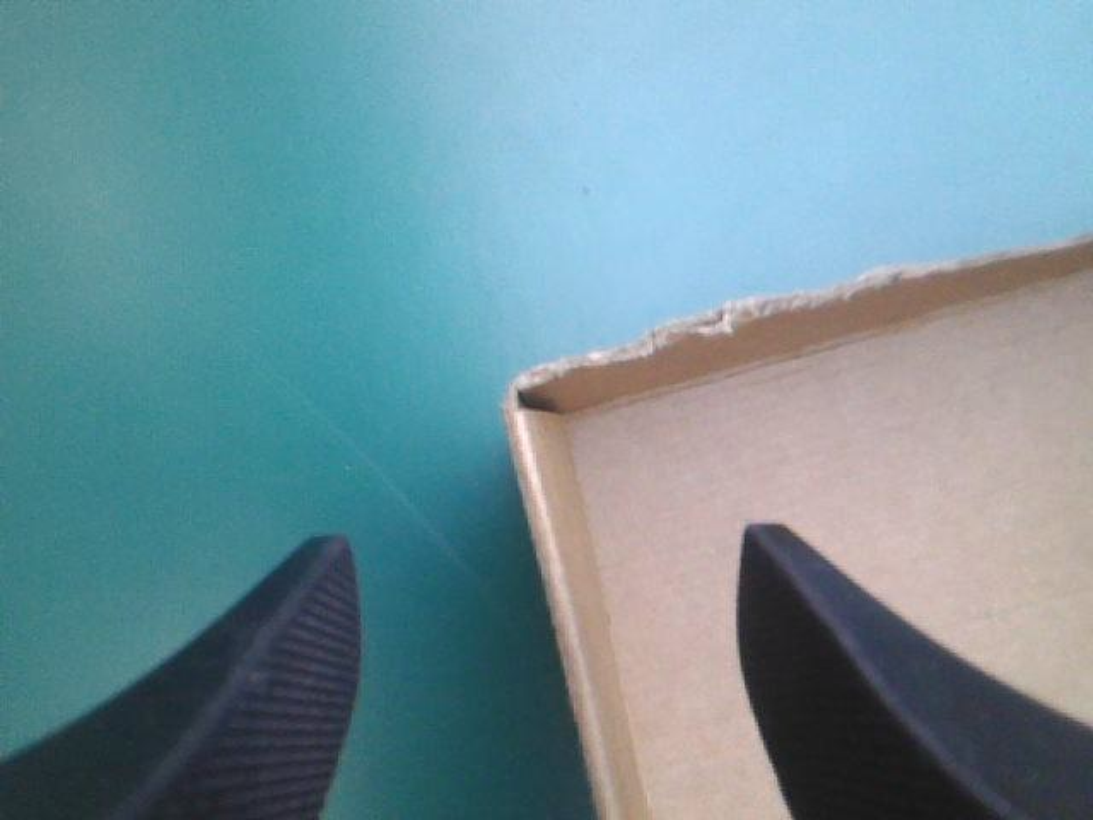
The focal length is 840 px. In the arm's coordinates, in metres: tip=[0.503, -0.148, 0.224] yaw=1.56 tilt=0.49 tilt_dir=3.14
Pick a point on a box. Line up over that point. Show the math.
Box: pixel (897, 414)
Spot straight below the gripper: (549, 529)
Offset right in the picture ≈ 0.106 m
Offset up in the picture ≈ 0.032 m
Picture right, in the arm's axes = (cos(yaw), sin(yaw)) = (cos(1.56), sin(1.56)) = (0.011, 1.000)
Picture up, in the arm's axes = (-sin(yaw), cos(yaw)) = (-1.000, 0.011)
Move = offset right · picture right + offset up · picture up = 0.106 · (0.011, 1.000) + 0.032 · (-1.000, 0.011) = (-0.031, 0.106) m
Target = tip + move = (0.503, -0.148) + (-0.031, 0.106) = (0.472, -0.042) m
Length of the move = √((-0.031)² + 0.106²) = 0.110 m
Lined up to begin with (within 0.02 m)? 0.110 ≥ 0.02, so no
